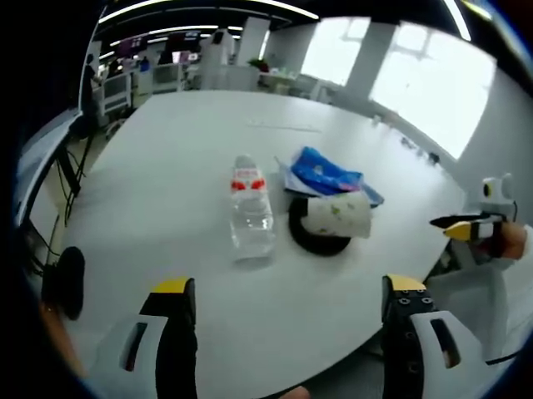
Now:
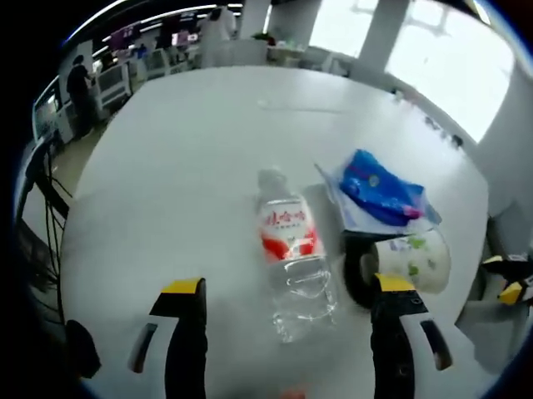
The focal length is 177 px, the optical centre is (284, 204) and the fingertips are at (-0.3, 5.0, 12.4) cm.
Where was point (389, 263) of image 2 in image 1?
[315, 206]
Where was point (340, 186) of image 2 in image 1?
[292, 170]
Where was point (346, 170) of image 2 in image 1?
[298, 161]
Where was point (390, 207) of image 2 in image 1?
[328, 183]
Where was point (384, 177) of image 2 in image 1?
[327, 166]
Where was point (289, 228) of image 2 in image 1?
[247, 177]
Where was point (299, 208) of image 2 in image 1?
[255, 170]
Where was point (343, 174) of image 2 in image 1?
[295, 164]
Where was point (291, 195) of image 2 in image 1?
[252, 164]
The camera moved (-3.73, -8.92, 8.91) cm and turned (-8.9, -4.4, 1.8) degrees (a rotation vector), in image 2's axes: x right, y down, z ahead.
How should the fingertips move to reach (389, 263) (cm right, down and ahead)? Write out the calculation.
In image 1: (315, 206)
Lens distortion: too large to triangulate
Depth by eye ≈ 13.3 cm
Right of the camera ≈ 9.5 cm
Down from the camera ≈ 5.4 cm
From the fingertips = (right, down, depth) - fingertips = (9.5, 5.4, 13.3) - (-0.3, 5.0, 12.4) = (9.8, 0.4, 0.9) cm
Between the fingers? no
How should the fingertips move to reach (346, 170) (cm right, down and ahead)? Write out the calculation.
In image 1: (298, 161)
Lens distortion: small
With the camera's turn undone = (298, 161) rotated by (8.9, 4.4, -1.8) degrees = (311, 129)
Shift in y = 129 - 170 = -41 px
Pixels from centre = 129 - 204 = -75 px
Depth = (focal length * move down - pixels from centre * move ahead) / shift = (177 * (-8.92) - (-75) * 8.91) / (-41) = (-1578.84 - (-668.25)) / (-41) = -910.59 / (-41) = 22.2 cm
Right of the camera ≈ 8.3 cm
Down from the camera ≈ -4.5 cm
From the fingertips = (right, down, depth) - fingertips = (8.3, -4.5, 22.2) - (-0.3, 5.0, 12.4) = (8.6, -9.5, 9.8) cm
Between the fingers? no
